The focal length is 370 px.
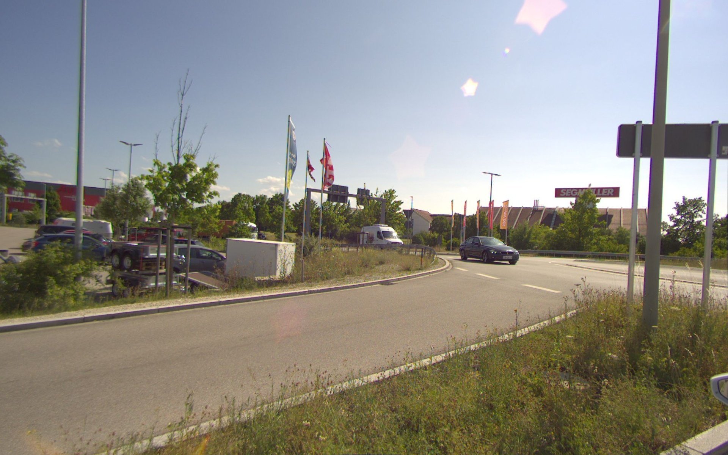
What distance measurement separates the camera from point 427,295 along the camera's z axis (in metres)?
8.32

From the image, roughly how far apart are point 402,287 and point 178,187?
6182mm

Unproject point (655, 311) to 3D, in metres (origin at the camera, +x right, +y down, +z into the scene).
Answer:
(4.17, 1.12, 5.39)

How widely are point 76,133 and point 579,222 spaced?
55.5m

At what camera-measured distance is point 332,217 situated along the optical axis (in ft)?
256

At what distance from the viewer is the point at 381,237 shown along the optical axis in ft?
118

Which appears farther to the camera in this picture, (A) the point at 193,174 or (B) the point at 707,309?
(A) the point at 193,174

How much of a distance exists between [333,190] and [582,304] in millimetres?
41248

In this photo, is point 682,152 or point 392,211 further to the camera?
point 392,211

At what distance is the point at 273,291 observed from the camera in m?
8.17

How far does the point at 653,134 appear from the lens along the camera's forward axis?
4.77m

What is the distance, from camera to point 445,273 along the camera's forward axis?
12.6m

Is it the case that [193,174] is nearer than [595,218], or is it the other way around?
[193,174]

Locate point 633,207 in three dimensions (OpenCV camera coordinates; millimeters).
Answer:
(4146, -341, 5796)

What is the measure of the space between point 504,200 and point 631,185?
51.5 m

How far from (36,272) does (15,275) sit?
44 centimetres

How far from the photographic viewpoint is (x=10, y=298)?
24.5 ft

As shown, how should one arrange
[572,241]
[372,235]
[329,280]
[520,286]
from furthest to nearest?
[572,241] → [372,235] → [329,280] → [520,286]

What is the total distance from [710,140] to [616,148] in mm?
1205

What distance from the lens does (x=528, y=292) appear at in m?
9.07

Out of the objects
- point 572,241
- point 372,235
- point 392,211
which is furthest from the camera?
point 392,211

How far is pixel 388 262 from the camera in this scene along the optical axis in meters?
17.1

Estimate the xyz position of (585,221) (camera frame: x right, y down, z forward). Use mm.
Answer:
(28933, -1133, 49421)
